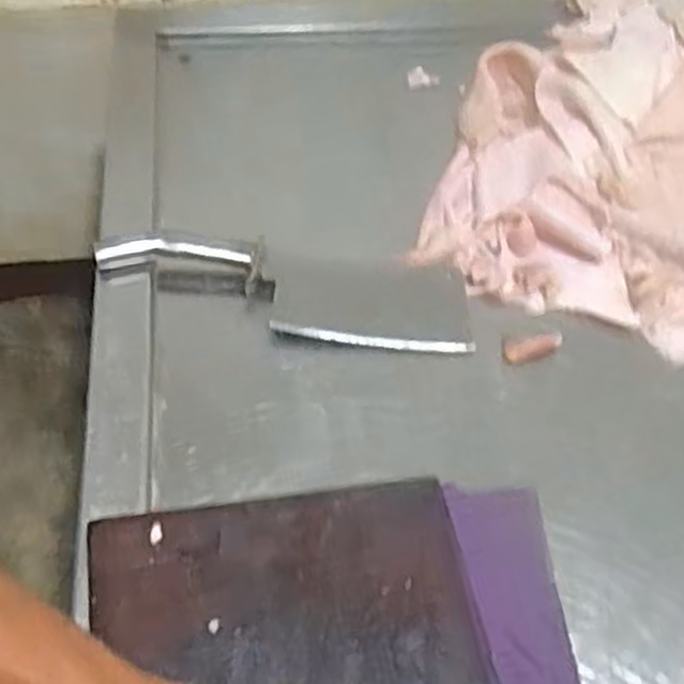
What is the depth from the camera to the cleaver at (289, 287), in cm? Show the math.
Edges: (97, 275), (468, 316)
Real size across the line of sight ~ 33.2 cm
Size in pixels = sqrt((468 - 97)**2 + (316 - 275)**2) = 373 px
Focal length ~ 840 px
Depth = focal length * real size / size in pixels = 840 * 33.2 / 373 = 74.8 cm
